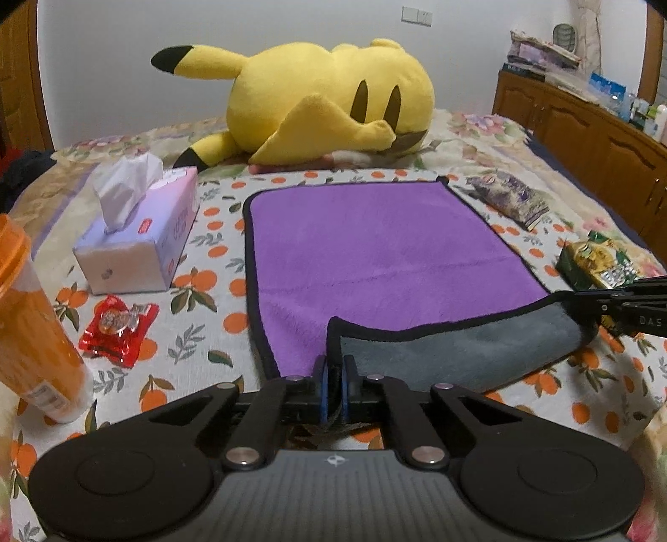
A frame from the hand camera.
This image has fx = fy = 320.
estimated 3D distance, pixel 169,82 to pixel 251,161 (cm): 120.1
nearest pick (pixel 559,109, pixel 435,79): pixel 559,109
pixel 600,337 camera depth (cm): 23.4
